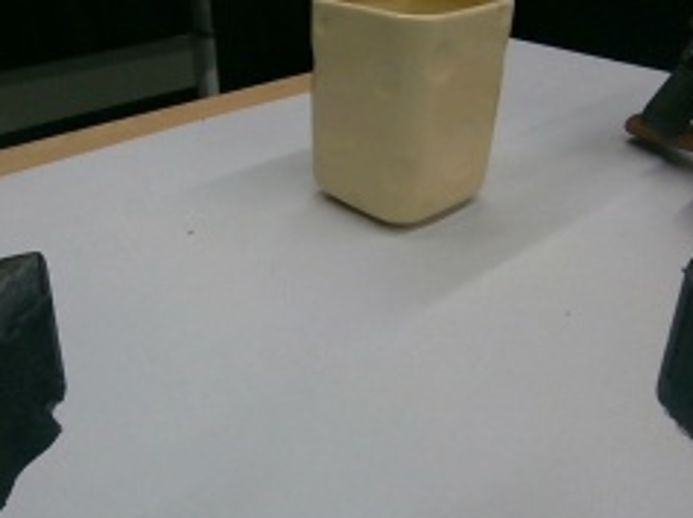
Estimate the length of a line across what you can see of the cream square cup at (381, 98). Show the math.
Physical size ≈ 9.8 cm
Edge pixels: (313, 89), (495, 115)
Size in pixels = √((495 − 313)² + (115 − 89)²) = 184 px
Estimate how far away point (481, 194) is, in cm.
38.8
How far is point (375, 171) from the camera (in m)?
0.333
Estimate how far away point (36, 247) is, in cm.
33.5
